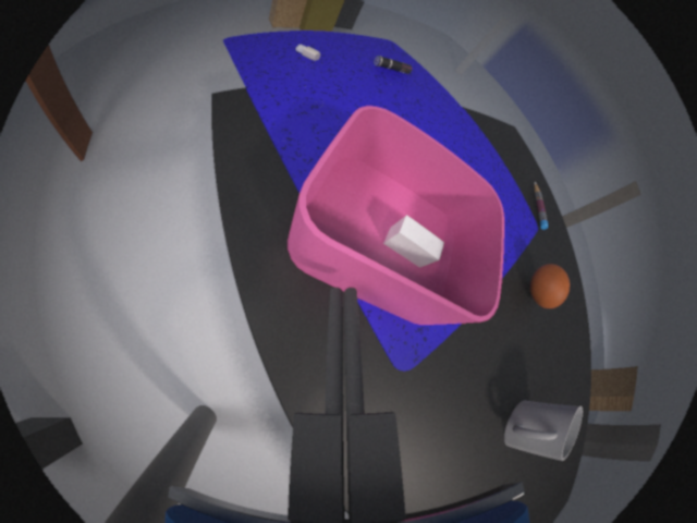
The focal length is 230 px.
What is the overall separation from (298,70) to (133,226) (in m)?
0.895

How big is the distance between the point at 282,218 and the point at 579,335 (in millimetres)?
693

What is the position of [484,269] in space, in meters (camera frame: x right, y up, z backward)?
(0.114, -0.007, -0.171)

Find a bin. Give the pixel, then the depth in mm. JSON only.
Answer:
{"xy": [384, 192], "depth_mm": 217}

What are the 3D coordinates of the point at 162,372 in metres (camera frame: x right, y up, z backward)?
(-0.656, -0.390, -0.559)

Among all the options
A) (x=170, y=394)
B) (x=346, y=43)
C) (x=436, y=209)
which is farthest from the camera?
(x=170, y=394)

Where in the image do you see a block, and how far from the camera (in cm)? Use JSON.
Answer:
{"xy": [414, 242], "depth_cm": 17.8}

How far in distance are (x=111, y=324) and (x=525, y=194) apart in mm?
1316

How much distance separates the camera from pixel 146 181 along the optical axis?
681 mm

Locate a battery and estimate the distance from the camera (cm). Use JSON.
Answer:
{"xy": [392, 64], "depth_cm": 29.3}

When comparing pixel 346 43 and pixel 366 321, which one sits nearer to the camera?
pixel 366 321

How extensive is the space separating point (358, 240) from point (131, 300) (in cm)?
91.2

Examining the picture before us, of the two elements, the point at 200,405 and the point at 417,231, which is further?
the point at 200,405

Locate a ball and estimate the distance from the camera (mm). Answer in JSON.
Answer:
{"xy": [549, 286], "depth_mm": 230}

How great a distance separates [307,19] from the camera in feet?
3.786

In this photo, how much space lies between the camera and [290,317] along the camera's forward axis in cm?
16.4

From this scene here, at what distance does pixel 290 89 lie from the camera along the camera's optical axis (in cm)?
22.1

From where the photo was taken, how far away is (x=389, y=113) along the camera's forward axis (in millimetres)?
156

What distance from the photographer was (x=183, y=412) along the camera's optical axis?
0.544m

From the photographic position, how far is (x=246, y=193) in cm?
17.6

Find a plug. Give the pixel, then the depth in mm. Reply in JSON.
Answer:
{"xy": [308, 52], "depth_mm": 240}

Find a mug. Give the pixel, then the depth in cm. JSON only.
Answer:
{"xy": [543, 422], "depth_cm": 16.2}

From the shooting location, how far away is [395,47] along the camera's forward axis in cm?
36.2
